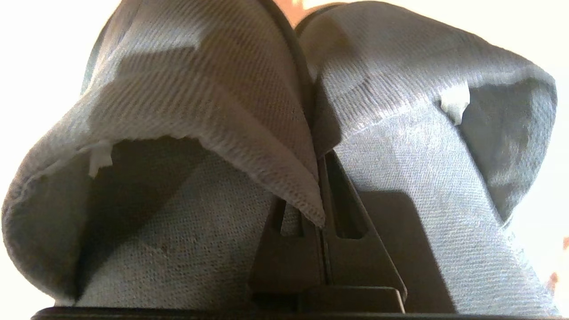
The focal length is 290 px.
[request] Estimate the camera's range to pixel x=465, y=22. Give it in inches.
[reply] Depth: 9.4 in.
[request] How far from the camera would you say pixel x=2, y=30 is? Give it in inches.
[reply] It's roughly 11.2 in from the lens.
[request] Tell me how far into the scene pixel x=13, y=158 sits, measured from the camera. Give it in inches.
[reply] About 13.6 in.
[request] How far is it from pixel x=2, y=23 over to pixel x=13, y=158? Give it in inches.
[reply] Around 6.1 in.
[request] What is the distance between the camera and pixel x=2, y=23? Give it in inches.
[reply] The camera is 11.1 in from pixel x=2, y=23.
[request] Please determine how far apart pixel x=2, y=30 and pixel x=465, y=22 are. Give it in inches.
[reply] That's roughly 17.0 in.
